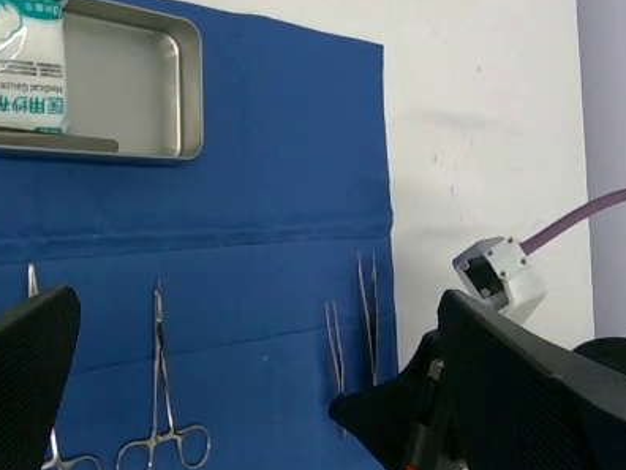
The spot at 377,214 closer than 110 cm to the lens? yes
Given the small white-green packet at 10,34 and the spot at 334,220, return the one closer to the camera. The closer one is the small white-green packet at 10,34.
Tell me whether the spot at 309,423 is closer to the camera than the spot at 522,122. yes
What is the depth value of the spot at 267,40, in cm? About 45.0 cm.
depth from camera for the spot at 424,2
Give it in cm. 56.9 cm.
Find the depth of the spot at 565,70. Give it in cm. 73.6 cm or so.
